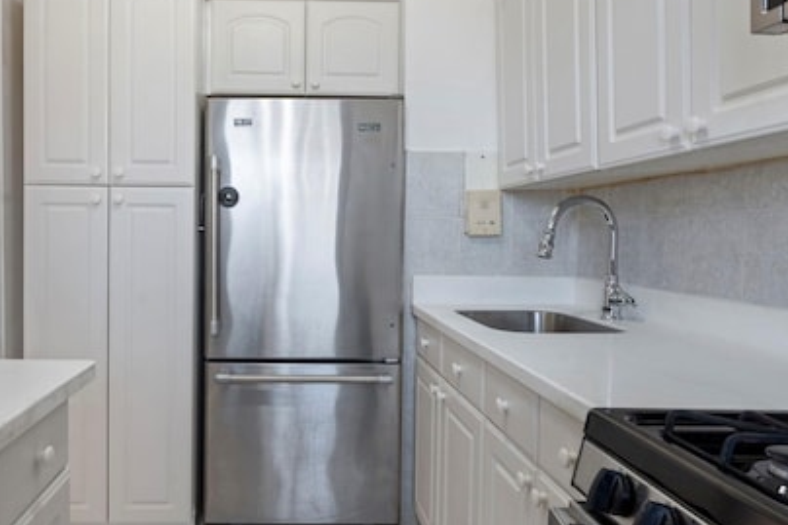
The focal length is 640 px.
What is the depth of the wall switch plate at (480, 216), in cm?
260.0
